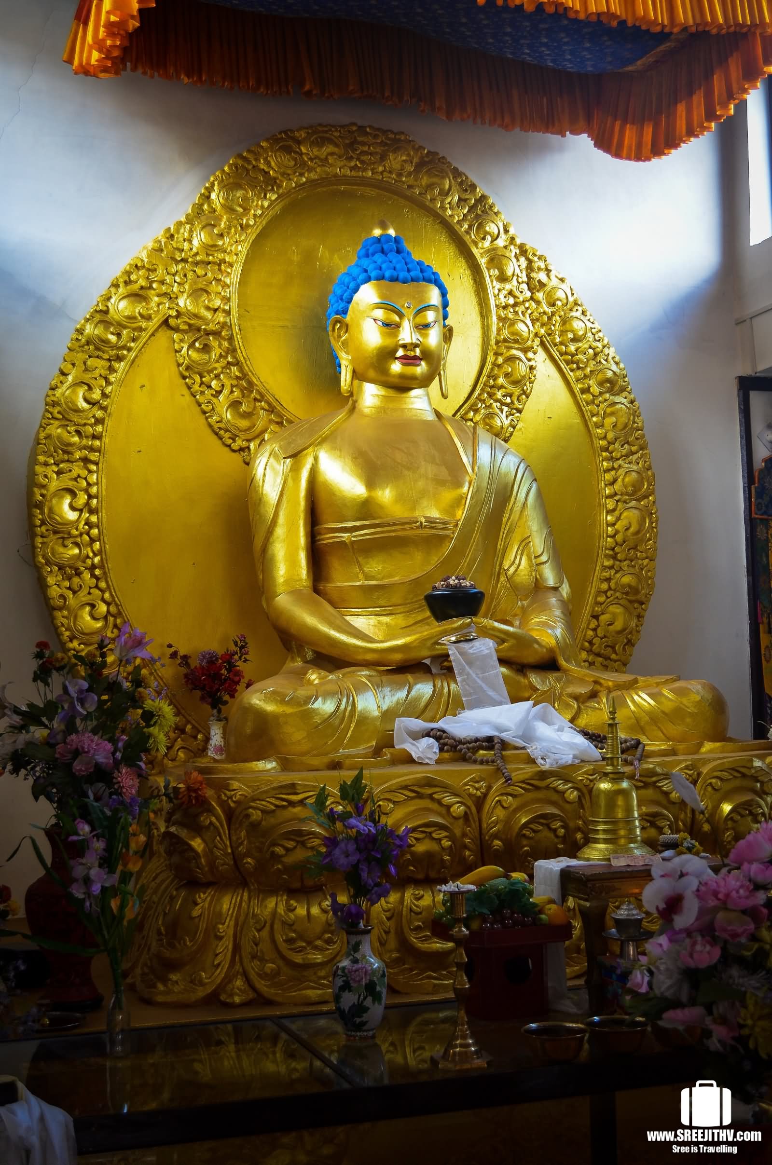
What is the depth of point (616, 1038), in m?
2.812
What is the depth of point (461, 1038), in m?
2.791
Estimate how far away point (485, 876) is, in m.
3.480
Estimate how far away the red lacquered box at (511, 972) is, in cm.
326.6
